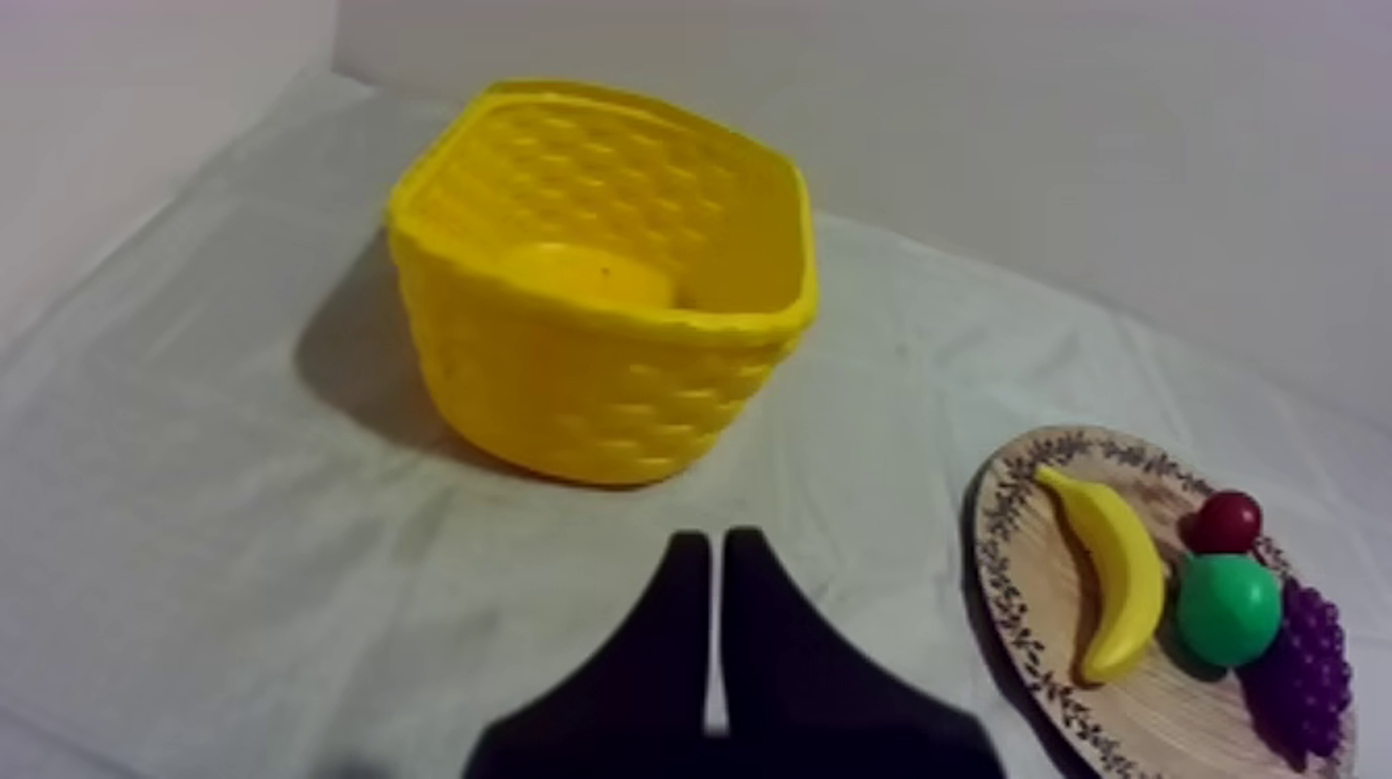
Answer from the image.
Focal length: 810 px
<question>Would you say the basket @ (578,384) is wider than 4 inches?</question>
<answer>Yes</answer>
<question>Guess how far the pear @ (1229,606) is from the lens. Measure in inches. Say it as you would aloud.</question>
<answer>Fifteen inches</answer>
